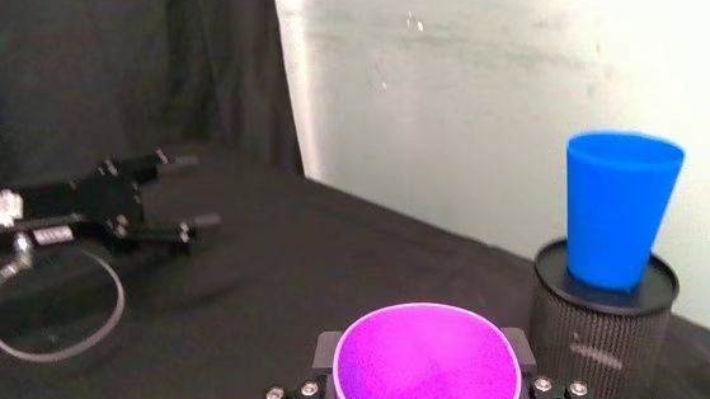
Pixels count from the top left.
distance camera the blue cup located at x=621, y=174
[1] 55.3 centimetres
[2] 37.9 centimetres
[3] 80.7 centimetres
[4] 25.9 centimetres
4
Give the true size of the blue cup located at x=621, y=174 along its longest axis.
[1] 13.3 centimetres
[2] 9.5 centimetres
2
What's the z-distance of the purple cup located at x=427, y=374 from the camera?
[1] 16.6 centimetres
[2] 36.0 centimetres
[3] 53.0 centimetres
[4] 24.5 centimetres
1
